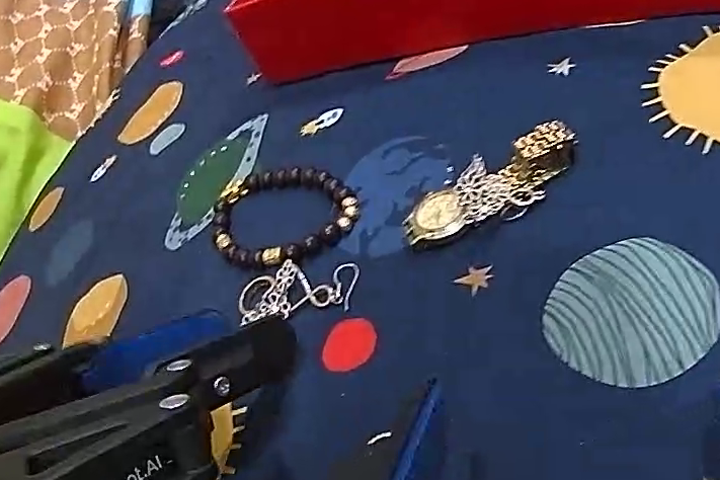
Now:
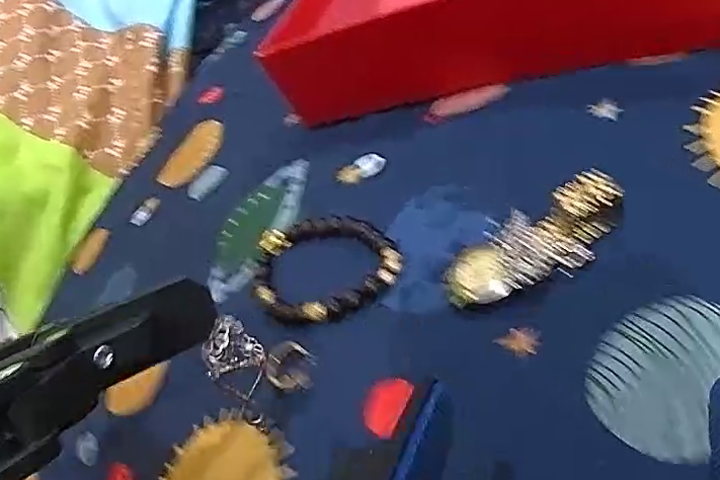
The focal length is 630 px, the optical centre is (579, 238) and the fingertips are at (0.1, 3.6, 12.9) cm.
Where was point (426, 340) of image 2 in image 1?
[385, 281]
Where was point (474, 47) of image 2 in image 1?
[437, 9]
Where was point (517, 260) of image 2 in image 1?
[476, 203]
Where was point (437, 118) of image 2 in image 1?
[399, 75]
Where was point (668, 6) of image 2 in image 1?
out of view
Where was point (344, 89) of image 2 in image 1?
[308, 48]
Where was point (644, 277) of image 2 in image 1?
[598, 218]
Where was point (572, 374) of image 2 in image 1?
[529, 310]
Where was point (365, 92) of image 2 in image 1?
[328, 51]
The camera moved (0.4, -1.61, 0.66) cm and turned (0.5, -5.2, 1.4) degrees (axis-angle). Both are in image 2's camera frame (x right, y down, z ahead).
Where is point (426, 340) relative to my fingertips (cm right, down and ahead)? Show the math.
In image 1: (385, 281)
Lens distortion: small
With the camera's turn undone = (385, 281) rotated by (-0.5, 5.2, -1.4) degrees = (447, 289)
Parallax in y = 289 - 340 = -51 px
Pixels from centre = 289 - 238 = 51 px
Depth = (focal length * move down - pixels from centre * move ahead) / parallax = (630 * (-1.61) - 51 * 0.66) / (-51) = (-1014.3 - 33.66) / (-51) = -1047.96 / (-51) = 20.5 cm
Right of the camera ≈ -5.1 cm
Down from the camera ≈ 3.4 cm
From the fingertips = (right, down, depth) - fingertips = (-5.1, 3.4, 20.5) - (0.1, 3.6, 12.9) = (-5.2, -0.2, 7.6) cm
Between the fingers? no
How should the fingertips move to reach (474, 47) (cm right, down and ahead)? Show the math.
In image 1: (437, 9)
Lens distortion: too large to triangulate
Depth ≈ 24.6 cm
Right of the camera ≈ -4.3 cm
Down from the camera ≈ -7.8 cm
From the fingertips = (right, down, depth) - fingertips = (-4.3, -7.8, 24.6) - (0.1, 3.6, 12.9) = (-4.4, -11.4, 11.7) cm
Between the fingers? no
